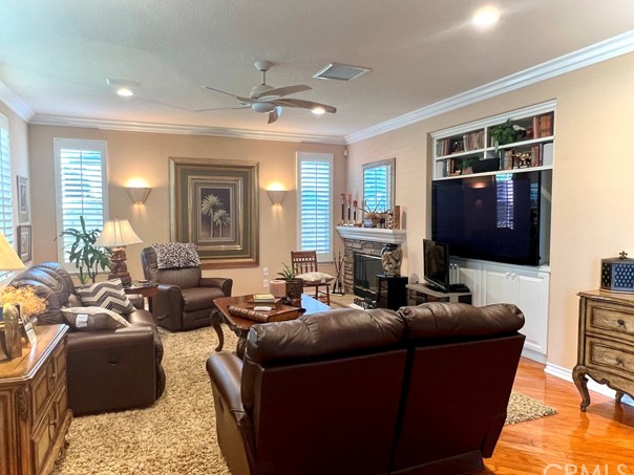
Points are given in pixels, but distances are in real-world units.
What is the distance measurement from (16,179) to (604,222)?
19.9ft

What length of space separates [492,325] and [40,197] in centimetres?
610

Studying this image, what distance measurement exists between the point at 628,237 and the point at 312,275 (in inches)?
155

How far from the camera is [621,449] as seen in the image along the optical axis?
2.70 m

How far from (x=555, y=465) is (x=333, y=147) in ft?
19.5

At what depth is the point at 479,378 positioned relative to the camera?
217 cm

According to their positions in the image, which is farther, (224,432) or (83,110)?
(83,110)

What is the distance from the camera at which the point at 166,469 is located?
8.02ft

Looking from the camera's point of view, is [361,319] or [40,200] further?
[40,200]

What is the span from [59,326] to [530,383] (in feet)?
12.1

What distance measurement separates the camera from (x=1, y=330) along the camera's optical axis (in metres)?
2.06

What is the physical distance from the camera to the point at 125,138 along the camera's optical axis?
632 cm

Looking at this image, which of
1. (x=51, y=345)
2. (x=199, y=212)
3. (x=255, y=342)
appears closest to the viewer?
(x=255, y=342)

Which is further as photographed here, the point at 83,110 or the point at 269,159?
the point at 269,159

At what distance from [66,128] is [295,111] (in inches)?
127

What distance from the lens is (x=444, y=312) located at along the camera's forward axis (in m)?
2.06

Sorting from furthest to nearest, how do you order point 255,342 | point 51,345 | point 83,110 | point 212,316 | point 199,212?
point 199,212
point 83,110
point 212,316
point 51,345
point 255,342

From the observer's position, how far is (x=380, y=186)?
666 cm

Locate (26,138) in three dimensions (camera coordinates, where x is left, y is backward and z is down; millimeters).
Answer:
(3833, -5738, -1303)

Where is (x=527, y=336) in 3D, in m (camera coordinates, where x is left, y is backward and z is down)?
(-2.07, -4.27, 0.97)

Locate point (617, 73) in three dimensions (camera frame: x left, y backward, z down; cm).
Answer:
(-234, -338, -127)

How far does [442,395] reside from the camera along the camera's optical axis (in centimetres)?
213

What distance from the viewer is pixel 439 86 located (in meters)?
4.54
